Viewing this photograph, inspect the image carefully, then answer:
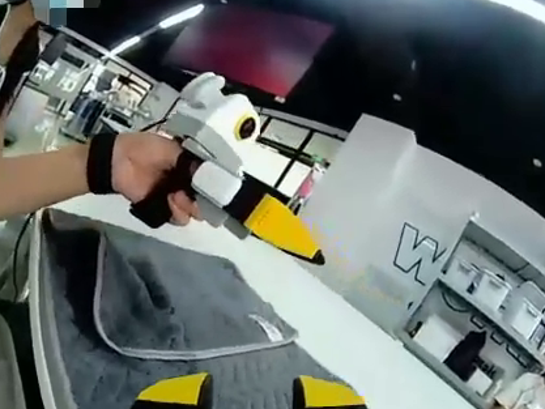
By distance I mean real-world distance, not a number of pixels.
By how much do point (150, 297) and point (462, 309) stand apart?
2.841m

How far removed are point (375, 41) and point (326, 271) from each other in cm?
242.8

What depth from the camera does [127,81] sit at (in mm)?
5692

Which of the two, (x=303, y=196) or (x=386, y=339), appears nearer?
(x=386, y=339)

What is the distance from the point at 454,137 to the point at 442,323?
1.954m

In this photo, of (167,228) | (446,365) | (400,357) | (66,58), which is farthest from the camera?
(66,58)

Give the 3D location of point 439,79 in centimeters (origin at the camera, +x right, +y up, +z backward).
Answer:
(157.2, 124.5, -205.2)

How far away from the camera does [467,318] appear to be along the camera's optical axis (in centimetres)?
201.2

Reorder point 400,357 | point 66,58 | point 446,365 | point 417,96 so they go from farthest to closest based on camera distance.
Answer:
point 66,58 → point 417,96 → point 446,365 → point 400,357

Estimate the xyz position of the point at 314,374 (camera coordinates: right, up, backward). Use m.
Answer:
(0.058, -0.209, -0.295)

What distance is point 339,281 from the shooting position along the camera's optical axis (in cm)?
273.2

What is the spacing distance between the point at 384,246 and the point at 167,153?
286.2cm

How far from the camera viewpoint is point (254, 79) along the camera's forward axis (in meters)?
0.782

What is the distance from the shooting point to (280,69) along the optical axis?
76.2 centimetres

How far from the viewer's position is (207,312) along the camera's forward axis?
288 mm

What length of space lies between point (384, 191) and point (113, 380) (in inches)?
116.63

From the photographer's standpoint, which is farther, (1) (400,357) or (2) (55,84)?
(2) (55,84)

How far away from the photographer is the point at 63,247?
8.52 inches

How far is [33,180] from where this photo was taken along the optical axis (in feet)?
0.648

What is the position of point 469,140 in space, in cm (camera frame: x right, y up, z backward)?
(211.6, 78.7, -235.7)

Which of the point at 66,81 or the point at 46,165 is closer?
the point at 46,165

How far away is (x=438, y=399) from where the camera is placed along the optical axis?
0.512 metres

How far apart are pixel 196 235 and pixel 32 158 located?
0.450 meters
